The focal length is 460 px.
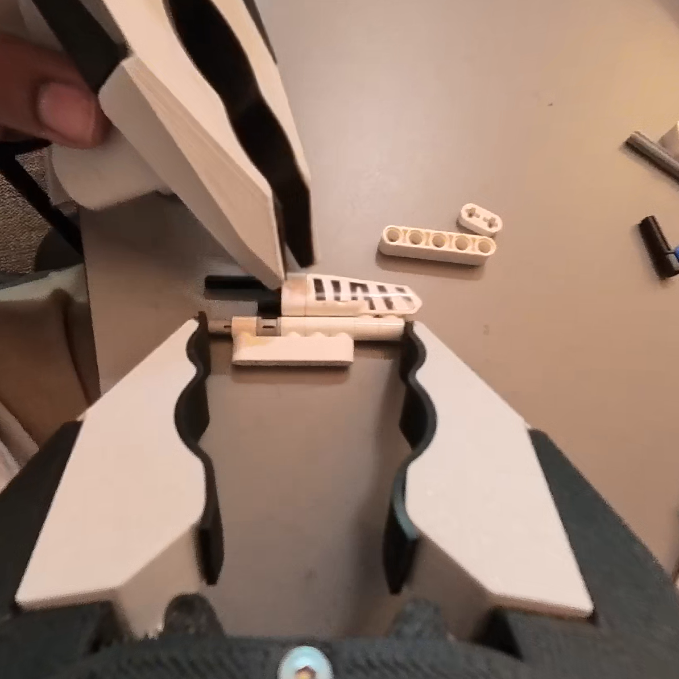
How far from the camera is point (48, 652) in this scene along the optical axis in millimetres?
51

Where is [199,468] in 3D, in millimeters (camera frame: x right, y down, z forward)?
(-25, 23, 77)

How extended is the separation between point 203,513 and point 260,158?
0.109 metres

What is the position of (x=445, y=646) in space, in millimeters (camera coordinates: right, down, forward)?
(12, 35, 52)

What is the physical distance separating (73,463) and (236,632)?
8.2cm

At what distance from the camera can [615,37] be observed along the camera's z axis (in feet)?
0.692

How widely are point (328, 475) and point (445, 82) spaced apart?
6.41 inches

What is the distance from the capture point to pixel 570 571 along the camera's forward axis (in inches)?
2.58

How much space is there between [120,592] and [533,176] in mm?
190

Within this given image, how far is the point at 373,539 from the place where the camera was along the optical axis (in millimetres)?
138

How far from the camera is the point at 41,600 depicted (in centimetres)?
5.6

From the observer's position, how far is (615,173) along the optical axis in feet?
0.620

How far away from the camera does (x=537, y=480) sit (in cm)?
8.0

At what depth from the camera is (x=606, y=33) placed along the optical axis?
211 millimetres

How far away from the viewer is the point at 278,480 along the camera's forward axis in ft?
0.461

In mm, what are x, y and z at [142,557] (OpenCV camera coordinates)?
(-28, 31, 62)
